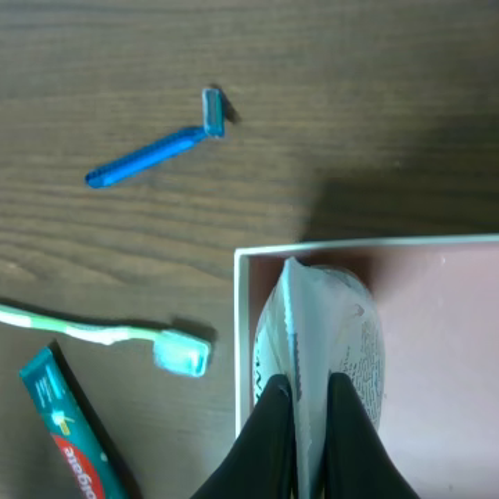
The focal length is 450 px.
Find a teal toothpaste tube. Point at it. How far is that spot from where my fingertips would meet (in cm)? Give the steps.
Where the fingertips would meet: at (305, 412), depth ≈ 9.5 cm
Teal toothpaste tube: at (43, 380), depth ≈ 31.4 cm
Ahead = object depth − fingertip depth = 31.4 − 9.5 = 21.9 cm
Right of the fingertips ≈ -18.5 cm
Down from the fingertips ≈ 5.9 cm
Straight-line distance = √(ahead² + right² + down²) = √(21.9² + (-18.5)² + 5.9²) = 29.3 cm
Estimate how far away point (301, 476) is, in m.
0.070
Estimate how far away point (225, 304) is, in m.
0.294
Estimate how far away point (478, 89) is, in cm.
26.4
